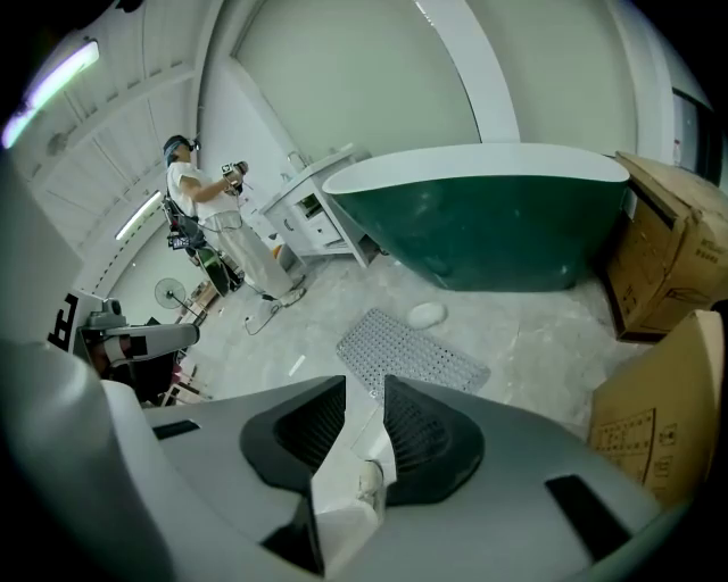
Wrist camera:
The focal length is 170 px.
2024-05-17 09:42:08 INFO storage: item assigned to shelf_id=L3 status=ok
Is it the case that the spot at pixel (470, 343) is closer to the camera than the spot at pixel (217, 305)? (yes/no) Yes.
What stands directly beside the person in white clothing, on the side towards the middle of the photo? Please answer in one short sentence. A white cabinet stands beside the person.
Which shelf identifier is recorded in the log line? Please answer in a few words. Shelf L3
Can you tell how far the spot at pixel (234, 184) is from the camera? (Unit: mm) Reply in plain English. Roughly 931 millimeters.
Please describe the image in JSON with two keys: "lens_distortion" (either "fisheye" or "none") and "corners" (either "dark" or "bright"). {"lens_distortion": "fisheye", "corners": "dark"}
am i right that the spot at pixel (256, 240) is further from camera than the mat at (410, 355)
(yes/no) Yes.
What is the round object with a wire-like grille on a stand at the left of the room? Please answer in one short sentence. It is an electric fan.
